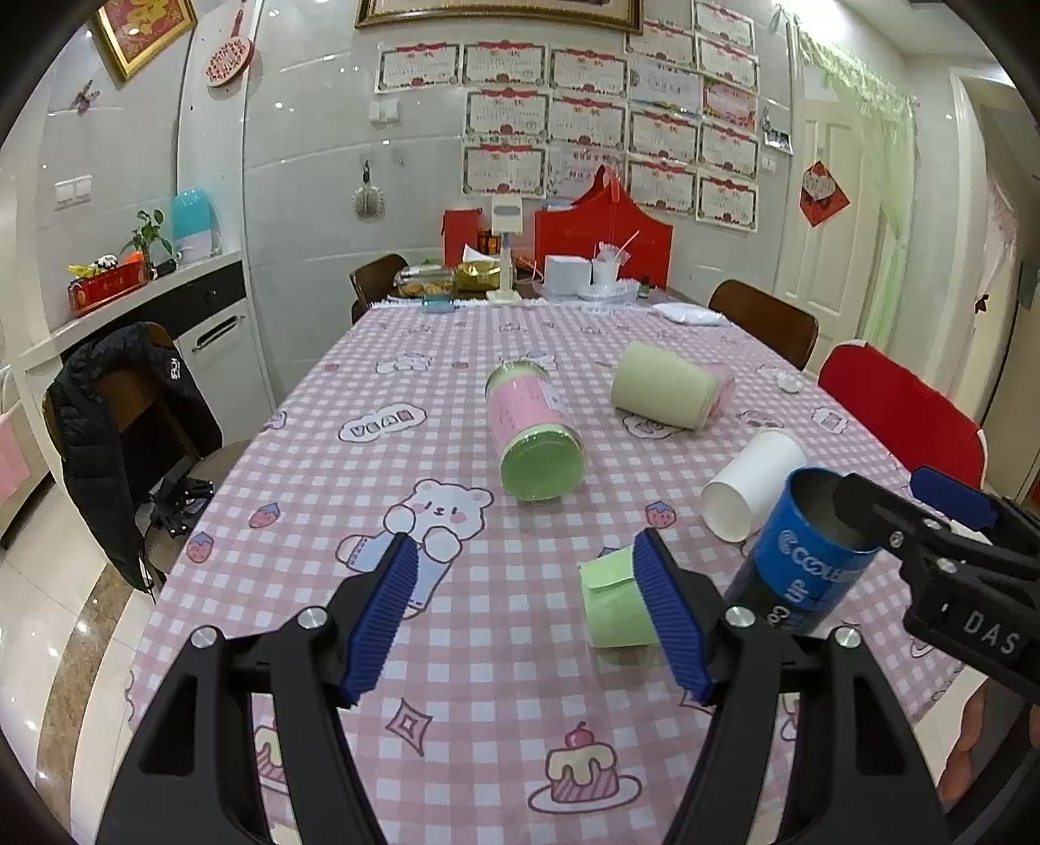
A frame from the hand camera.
A gripper closing on the green lid @ (543, 461) needs an opening of about 6 cm.
From the lens, the green lid @ (543, 461) is about 30 cm away.
The z-distance from the camera to the white paper cup @ (738, 500) is 26 cm.
